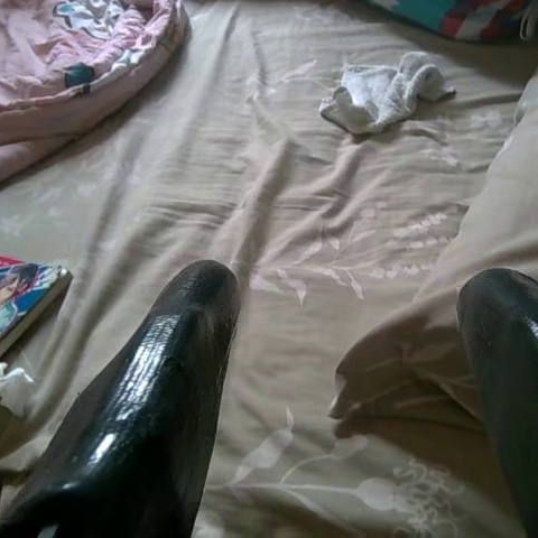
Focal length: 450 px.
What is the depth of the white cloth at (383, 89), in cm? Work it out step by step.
Real size ≈ 16.8 cm
Edges: (326, 118), (434, 64)
Size in the image = √((434 − 326)² + (118 − 64)²) = 121 px
Depth = focal length × real size ÷ size in the image = 450 × 16.8 ÷ 121 = 62.5 cm
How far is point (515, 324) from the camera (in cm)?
7.9
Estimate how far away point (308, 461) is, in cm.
34.6
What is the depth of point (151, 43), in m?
0.732
